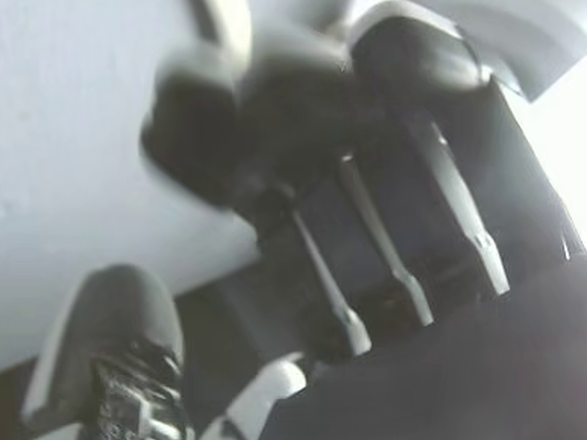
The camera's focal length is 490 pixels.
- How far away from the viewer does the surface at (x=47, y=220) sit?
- 15.9 inches.
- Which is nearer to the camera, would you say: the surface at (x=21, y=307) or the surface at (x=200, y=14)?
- The surface at (x=200, y=14), by the look of it.
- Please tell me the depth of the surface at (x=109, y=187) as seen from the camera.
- It's about 16.1 inches away.
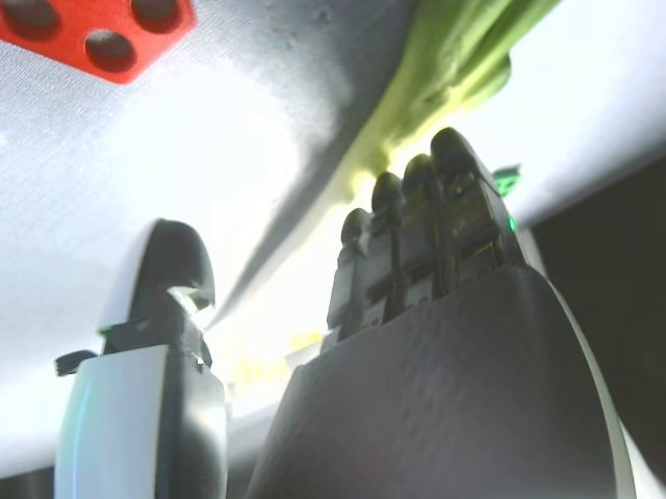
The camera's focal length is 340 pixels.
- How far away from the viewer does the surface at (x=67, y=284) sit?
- 7.5 inches.
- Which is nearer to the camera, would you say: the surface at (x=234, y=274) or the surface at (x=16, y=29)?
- The surface at (x=16, y=29), by the look of it.
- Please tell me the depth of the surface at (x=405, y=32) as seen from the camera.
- It's about 5.4 inches away.
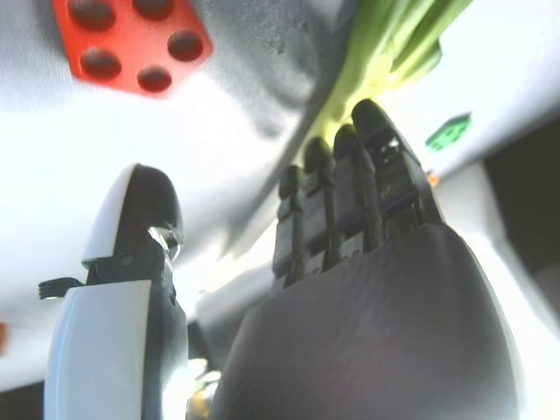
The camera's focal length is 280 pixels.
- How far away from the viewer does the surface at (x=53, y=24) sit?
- 3.5 inches.
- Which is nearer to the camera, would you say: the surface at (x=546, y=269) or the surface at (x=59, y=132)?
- The surface at (x=59, y=132), by the look of it.
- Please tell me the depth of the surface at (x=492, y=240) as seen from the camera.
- It's about 19.4 inches away.
